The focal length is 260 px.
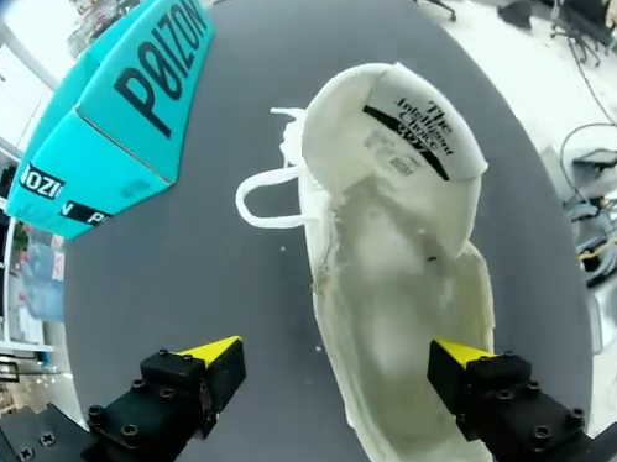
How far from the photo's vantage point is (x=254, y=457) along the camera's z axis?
168 millimetres

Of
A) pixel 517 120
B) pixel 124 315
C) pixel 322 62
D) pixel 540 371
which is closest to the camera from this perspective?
pixel 540 371

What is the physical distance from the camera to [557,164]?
1.834 feet

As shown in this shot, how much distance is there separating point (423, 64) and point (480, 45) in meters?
1.798

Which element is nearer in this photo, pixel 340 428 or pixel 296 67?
pixel 340 428

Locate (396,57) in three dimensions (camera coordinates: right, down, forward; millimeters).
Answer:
(105, -225, 267)

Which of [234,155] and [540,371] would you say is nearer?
[540,371]

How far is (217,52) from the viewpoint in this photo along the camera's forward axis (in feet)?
1.173

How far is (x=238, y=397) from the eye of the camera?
18.9 cm

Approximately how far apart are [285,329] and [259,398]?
6.8cm

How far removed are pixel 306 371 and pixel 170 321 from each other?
144mm

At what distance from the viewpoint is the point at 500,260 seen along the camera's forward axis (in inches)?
6.86

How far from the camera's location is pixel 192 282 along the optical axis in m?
0.231

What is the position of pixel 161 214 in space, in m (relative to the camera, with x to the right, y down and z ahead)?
(-0.170, -0.020, 0.266)

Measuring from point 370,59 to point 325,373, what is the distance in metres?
0.347

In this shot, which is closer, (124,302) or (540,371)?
(540,371)

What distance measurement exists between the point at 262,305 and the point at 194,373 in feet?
0.468

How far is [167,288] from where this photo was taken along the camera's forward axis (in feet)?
0.773

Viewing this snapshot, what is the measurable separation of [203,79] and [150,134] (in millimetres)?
167

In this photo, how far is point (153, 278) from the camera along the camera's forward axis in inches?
9.60

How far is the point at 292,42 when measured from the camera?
0.318 m

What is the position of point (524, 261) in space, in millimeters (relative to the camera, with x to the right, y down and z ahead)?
(185, 24, 168)

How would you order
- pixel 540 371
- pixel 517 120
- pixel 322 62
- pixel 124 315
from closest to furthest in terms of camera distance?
1. pixel 540 371
2. pixel 517 120
3. pixel 124 315
4. pixel 322 62
